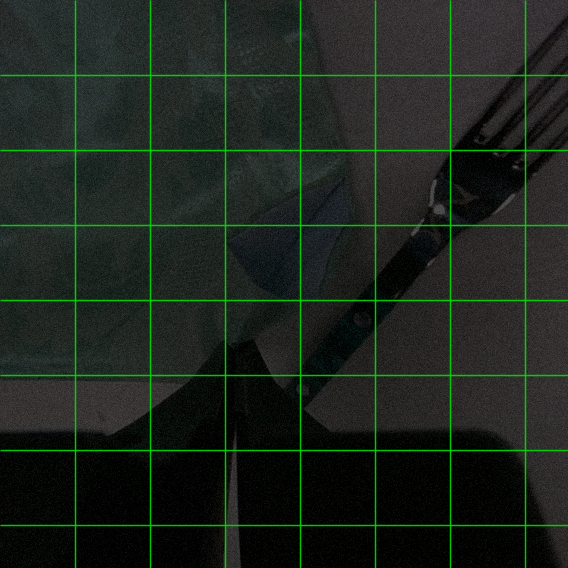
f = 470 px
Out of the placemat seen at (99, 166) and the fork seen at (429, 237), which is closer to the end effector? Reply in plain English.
It's the fork that's closer.
